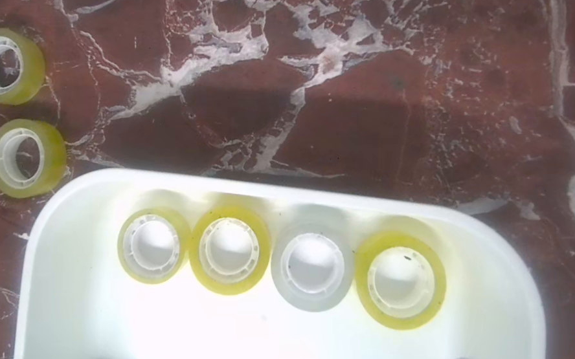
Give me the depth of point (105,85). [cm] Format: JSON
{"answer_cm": 27.2}
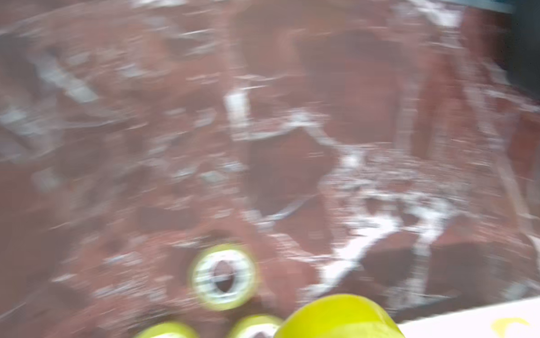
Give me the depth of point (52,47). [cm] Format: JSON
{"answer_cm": 27.0}
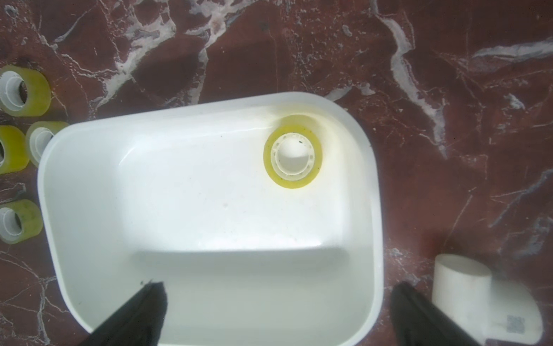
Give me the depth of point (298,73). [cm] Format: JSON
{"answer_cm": 19.8}
